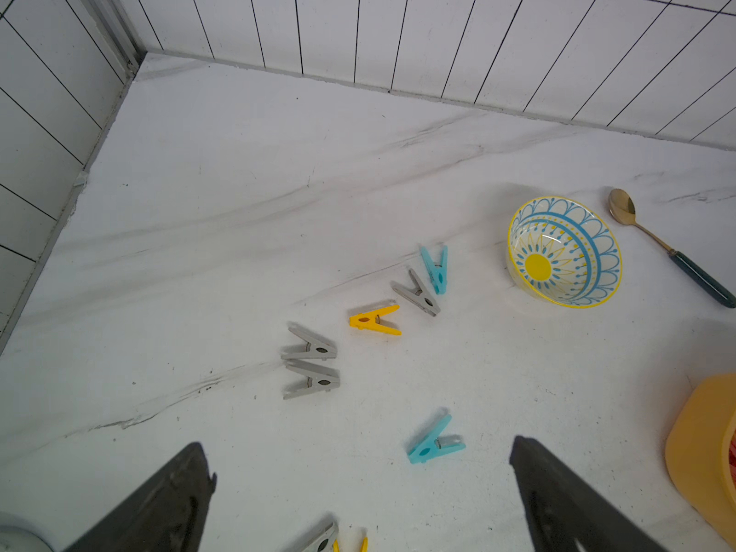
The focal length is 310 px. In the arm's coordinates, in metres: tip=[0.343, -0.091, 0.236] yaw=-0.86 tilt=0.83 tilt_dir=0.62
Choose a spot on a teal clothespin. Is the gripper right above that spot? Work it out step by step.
Teal clothespin: at (434, 440)
Going straight down, the gripper lands at: (328, 416)
Error right in the picture ≈ 0.102 m
Error up in the picture ≈ -0.021 m
Picture right, in the arm's axes = (cos(yaw), sin(yaw)) = (cos(-0.86), sin(-0.86)) = (0.652, -0.758)
Picture up, in the arm's axes = (-sin(yaw), cos(yaw)) = (0.758, 0.652)
Move = error right × picture right + error up × picture up = 0.102 × (0.652, -0.758) + (-0.021) × (0.758, 0.652) = (0.051, -0.091) m
Target = tip + move = (0.343, -0.091) + (0.051, -0.091) = (0.394, -0.182) m
Length of the move = √(0.051² + (-0.091)²) = 0.104 m
Lined up (within 0.02 m)? 0.104 ≥ 0.02, so no
